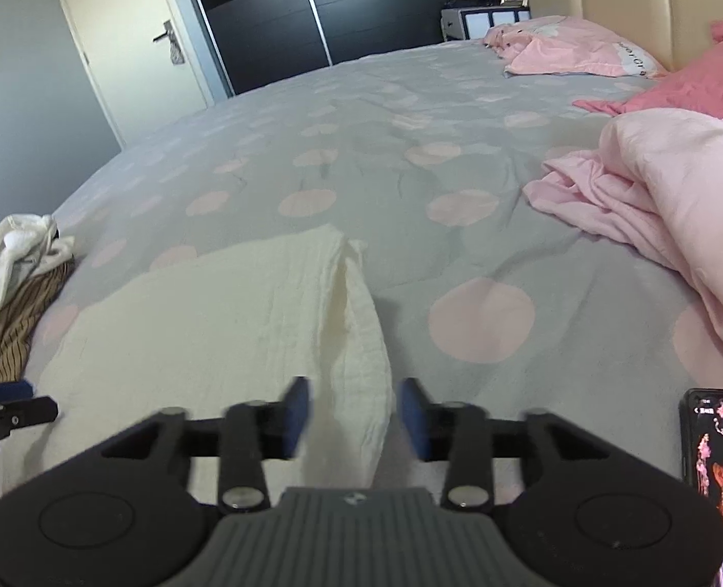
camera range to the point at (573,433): 7.1 cm.
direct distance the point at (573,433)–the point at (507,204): 31.0 cm.
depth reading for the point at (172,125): 138.1 cm.
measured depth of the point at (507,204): 34.3 cm.
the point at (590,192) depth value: 29.4 cm.
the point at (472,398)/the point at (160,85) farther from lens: The point at (160,85).
